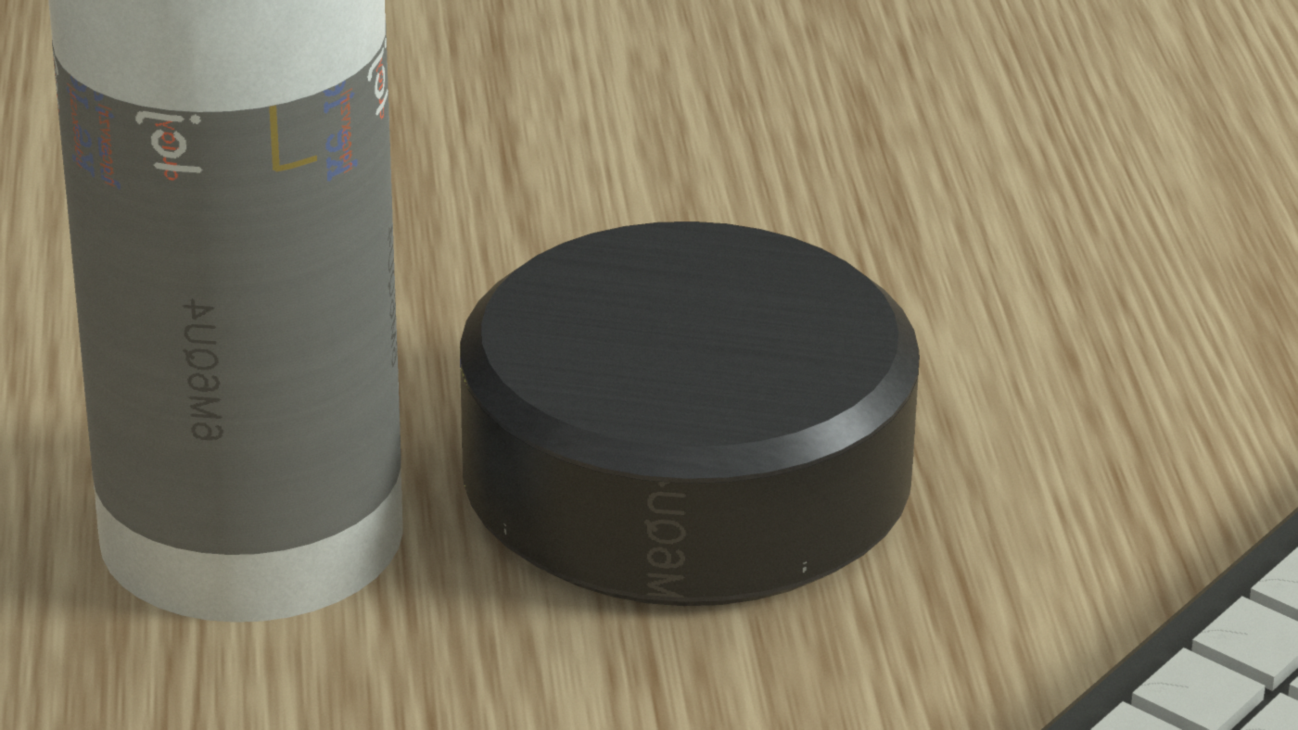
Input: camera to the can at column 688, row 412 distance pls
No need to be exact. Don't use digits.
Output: six hundred twenty-three millimetres
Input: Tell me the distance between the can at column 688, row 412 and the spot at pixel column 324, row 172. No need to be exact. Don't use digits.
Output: eighty-three millimetres
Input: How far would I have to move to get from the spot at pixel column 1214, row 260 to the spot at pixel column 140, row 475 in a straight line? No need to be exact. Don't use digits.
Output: two hundred forty-three millimetres
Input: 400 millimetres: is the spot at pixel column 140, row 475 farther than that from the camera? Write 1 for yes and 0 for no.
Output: 1
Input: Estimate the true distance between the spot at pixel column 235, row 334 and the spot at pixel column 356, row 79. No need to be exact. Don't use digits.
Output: forty-nine millimetres
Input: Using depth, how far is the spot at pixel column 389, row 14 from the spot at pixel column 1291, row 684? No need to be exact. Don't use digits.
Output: three hundred twenty millimetres
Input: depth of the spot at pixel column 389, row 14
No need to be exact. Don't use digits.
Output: eight hundred twenty-five millimetres
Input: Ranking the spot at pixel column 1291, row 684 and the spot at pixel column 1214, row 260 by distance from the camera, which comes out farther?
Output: the spot at pixel column 1214, row 260
